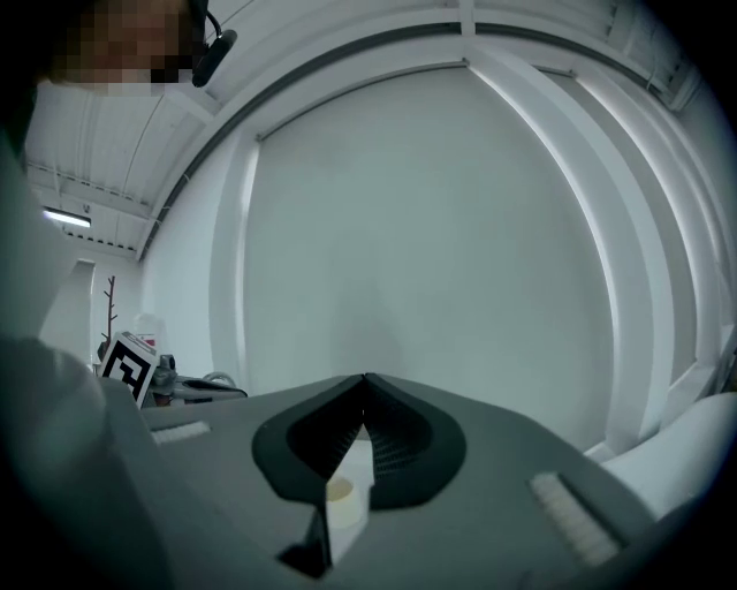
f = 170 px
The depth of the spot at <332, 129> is 77 cm.
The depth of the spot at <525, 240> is 43 cm.
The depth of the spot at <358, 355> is 57 cm.
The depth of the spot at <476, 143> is 51 cm.
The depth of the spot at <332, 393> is 8 cm.
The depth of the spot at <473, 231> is 50 cm.
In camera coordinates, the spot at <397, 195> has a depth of 59 cm.
